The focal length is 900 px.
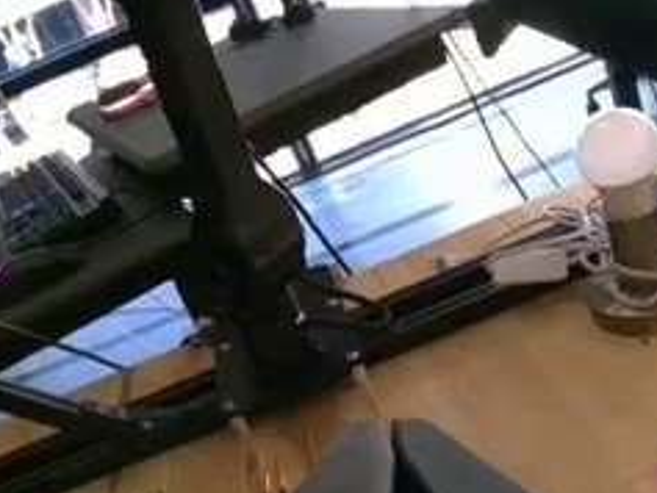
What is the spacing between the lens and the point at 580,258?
711 millimetres

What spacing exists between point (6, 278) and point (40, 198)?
10.81 inches

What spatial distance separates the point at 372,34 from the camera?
1199 mm

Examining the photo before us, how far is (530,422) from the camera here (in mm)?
605

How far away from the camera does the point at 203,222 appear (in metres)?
0.69

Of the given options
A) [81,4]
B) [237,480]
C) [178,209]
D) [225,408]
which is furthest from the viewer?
[81,4]

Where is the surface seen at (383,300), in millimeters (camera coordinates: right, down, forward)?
(49, 49, 805)

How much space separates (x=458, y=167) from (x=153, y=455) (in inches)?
112.16

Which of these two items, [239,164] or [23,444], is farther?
[23,444]

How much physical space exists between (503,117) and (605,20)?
333.0cm

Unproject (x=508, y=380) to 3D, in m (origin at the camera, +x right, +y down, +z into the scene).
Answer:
(0.132, 0.099, 0.656)

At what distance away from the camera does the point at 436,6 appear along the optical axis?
1.20 m

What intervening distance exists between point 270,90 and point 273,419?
1.780ft

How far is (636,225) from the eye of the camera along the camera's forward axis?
64.3 centimetres

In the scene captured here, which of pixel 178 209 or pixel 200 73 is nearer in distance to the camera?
pixel 200 73

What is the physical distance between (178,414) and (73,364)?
282 millimetres

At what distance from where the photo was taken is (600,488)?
52.6cm

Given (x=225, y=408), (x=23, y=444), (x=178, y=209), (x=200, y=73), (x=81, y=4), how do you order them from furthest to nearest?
(x=81, y=4), (x=178, y=209), (x=23, y=444), (x=225, y=408), (x=200, y=73)

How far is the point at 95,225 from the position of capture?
111.6 cm

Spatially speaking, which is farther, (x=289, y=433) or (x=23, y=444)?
(x=23, y=444)

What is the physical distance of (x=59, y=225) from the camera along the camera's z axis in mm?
1115

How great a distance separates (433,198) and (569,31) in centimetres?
295.1

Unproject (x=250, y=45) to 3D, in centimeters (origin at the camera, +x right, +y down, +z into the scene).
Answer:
(-12.3, -31.6, 144.0)
